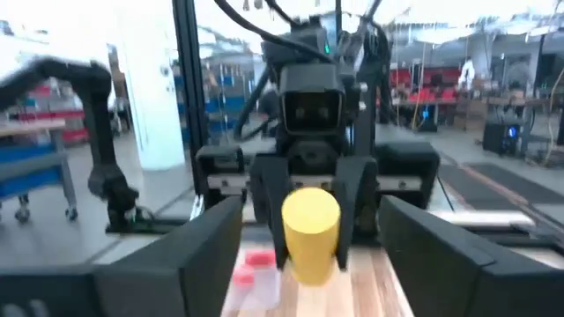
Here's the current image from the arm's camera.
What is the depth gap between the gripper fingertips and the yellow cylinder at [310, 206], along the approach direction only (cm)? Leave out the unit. 3.6
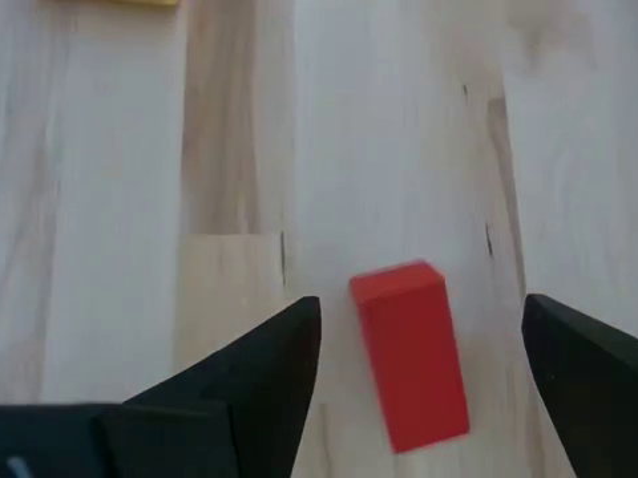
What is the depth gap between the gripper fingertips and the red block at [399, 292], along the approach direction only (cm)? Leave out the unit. 2.4
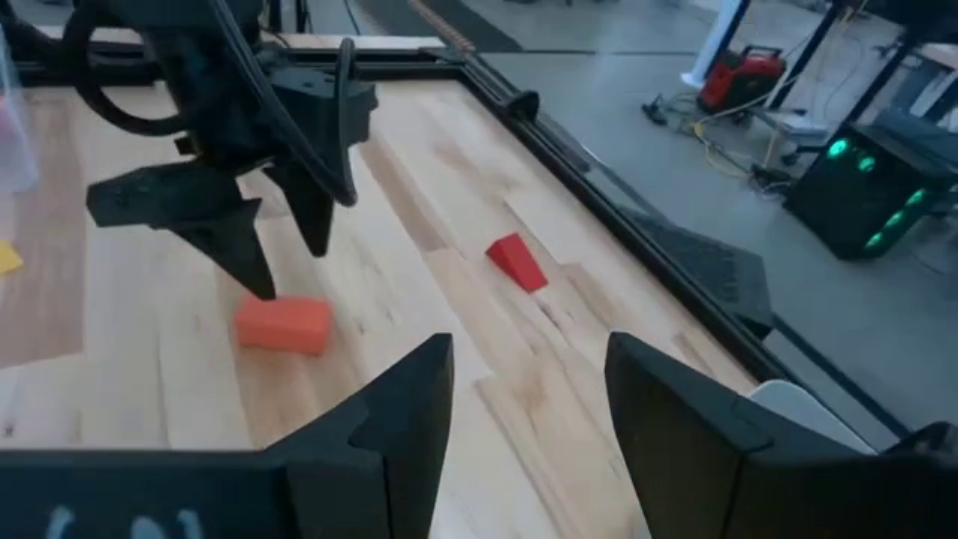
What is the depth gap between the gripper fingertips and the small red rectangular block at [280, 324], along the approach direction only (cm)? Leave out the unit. 21.3
